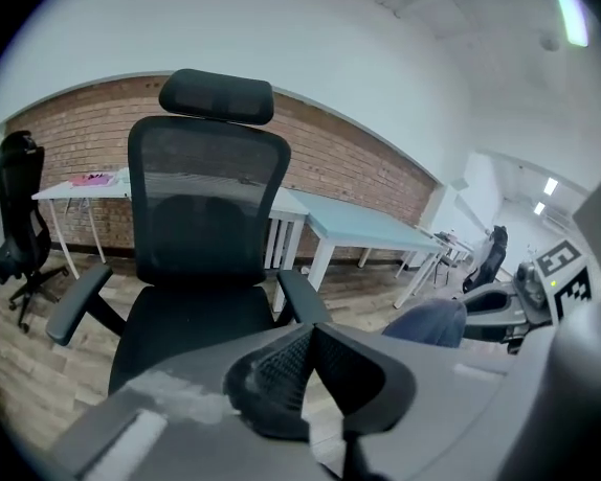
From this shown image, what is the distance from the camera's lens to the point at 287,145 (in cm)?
48.6

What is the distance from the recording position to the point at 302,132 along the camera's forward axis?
106.2 cm

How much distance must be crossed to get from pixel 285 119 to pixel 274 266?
4.047ft

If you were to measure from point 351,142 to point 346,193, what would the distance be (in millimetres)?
463

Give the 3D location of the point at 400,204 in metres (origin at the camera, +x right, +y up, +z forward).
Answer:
(1.213, 0.452, 1.702)

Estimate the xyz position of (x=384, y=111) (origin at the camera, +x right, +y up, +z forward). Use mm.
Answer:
(679, 1082, 1000)

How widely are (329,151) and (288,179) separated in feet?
1.353

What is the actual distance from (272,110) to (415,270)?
9.275ft

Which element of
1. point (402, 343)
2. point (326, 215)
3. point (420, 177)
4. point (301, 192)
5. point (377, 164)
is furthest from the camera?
point (420, 177)

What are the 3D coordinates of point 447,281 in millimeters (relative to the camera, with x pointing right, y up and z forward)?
(2600, -719, 2101)

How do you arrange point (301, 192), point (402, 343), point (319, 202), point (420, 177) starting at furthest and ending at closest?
point (420, 177)
point (301, 192)
point (319, 202)
point (402, 343)

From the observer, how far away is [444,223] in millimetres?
1894

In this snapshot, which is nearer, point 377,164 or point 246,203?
point 246,203

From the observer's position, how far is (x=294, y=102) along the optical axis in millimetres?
939

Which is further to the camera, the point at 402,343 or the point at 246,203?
the point at 246,203

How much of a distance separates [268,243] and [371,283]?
47.25 inches

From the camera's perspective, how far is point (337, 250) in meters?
1.730

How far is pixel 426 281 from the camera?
198.7 centimetres

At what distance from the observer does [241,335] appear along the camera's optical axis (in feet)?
1.348

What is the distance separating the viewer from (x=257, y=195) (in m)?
0.494

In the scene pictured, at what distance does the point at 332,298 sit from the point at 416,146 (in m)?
1.710

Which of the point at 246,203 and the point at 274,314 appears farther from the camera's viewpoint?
the point at 274,314

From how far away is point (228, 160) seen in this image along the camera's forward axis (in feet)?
1.429
